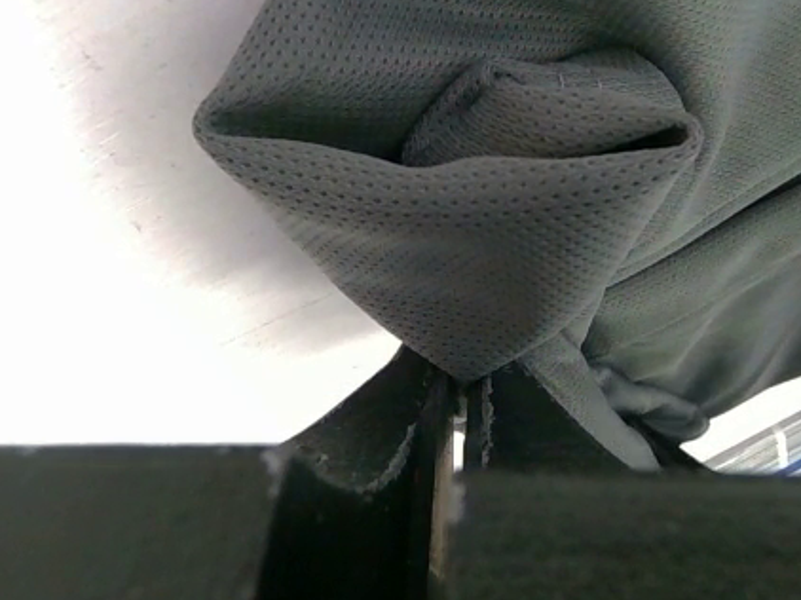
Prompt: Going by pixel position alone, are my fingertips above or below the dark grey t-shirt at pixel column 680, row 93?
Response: below

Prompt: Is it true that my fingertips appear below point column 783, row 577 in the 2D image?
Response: no

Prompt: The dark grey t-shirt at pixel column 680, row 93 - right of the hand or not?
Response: yes

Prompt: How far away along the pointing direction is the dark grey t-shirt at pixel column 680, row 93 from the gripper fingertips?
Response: 0.6 in

